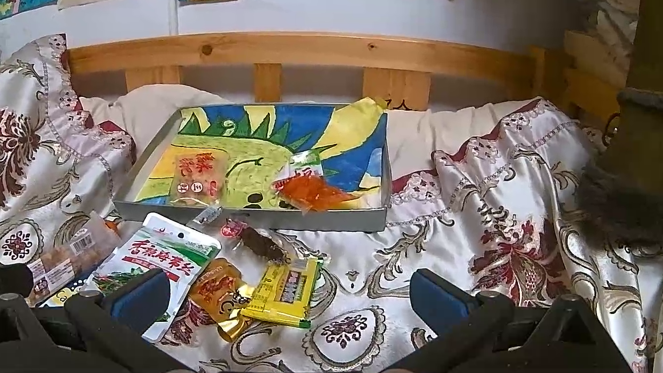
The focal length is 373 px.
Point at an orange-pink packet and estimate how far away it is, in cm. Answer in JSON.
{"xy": [195, 178], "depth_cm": 47.9}
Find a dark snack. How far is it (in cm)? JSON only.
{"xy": [260, 242], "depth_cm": 37.7}
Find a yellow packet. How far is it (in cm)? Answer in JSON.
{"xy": [288, 290], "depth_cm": 33.0}
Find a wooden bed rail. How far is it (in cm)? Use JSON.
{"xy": [310, 49], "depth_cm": 59.1}
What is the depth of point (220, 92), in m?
0.659
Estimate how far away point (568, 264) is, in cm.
26.8
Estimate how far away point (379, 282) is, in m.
0.355
